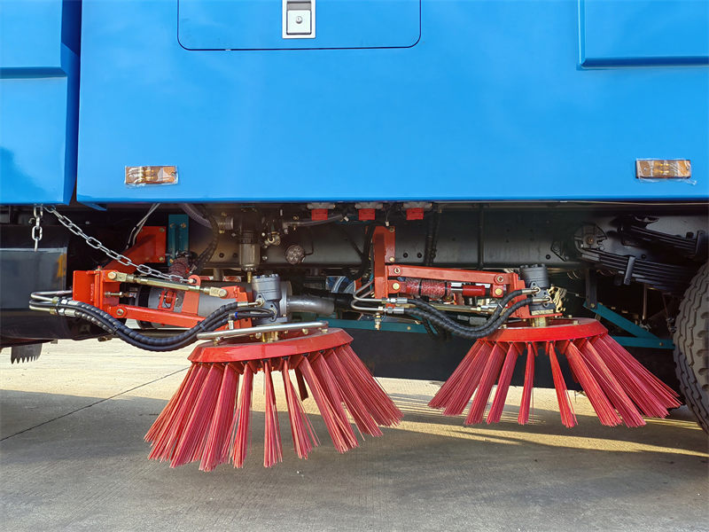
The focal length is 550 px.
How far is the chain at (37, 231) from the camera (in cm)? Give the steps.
Edges: (37, 205), (36, 251)
Real size ≈ 13.7 cm
Size in pixels = √((37 - 36)² + (251 - 205)²) = 46 px
Distance from the camera = focal length × real size / size in pixels = 550 × 13.7 / 46 = 163.8 cm
